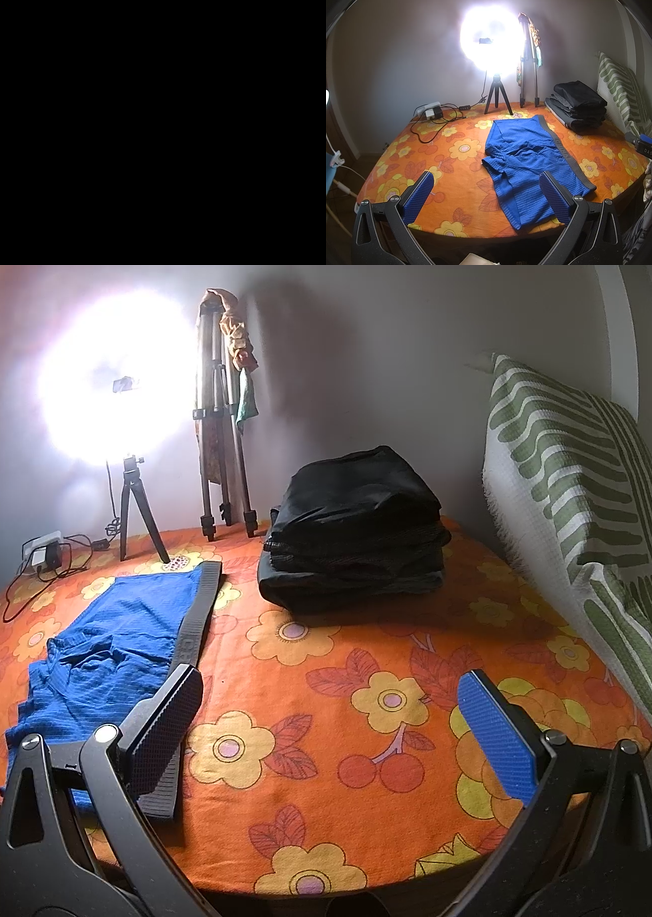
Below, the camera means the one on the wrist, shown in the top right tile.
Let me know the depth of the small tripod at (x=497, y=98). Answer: That's 59.7 cm.
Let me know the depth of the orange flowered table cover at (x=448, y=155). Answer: That's 37.3 cm.
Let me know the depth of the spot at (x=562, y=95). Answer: That's 46.8 cm.
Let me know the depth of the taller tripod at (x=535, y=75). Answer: That's 53.3 cm.
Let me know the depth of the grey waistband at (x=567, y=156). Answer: That's 30.1 cm.
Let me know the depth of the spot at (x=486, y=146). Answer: That's 36.7 cm.
